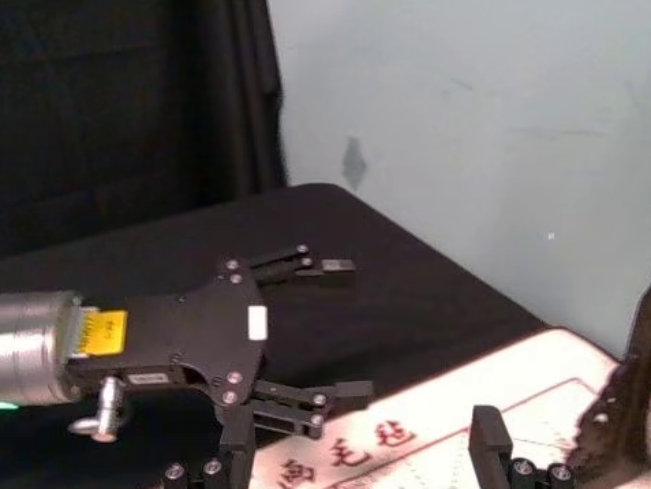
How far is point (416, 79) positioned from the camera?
0.549 metres

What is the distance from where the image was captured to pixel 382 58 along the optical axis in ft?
1.944

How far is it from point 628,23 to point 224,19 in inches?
24.50

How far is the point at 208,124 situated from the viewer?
3.024 ft

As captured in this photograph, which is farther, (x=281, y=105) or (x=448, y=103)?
(x=281, y=105)

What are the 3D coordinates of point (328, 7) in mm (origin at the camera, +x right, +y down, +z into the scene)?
(4, -296, 673)

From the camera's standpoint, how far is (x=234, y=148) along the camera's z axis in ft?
2.950

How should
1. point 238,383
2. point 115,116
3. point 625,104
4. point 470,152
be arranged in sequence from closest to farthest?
point 238,383, point 625,104, point 470,152, point 115,116

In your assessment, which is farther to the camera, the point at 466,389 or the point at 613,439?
the point at 466,389

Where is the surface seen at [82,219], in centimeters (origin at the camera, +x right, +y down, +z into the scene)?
(-38.7, -4.0, 86.4)

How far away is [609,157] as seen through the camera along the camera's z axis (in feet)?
1.215

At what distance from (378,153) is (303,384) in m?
0.335

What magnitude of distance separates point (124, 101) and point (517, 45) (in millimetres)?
624

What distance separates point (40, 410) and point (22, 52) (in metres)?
0.544

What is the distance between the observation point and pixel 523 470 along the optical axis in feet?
0.442

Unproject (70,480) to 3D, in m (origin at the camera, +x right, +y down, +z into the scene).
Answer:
(-0.168, 0.156, 0.354)

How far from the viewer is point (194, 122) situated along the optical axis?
2.977ft

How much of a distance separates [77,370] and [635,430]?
0.954 feet

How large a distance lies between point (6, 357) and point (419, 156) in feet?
1.441

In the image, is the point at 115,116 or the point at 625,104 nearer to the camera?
the point at 625,104

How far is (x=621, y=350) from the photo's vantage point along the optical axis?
40.2 centimetres

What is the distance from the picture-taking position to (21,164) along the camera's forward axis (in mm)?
789

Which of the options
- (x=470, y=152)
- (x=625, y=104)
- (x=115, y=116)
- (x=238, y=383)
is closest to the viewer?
(x=238, y=383)
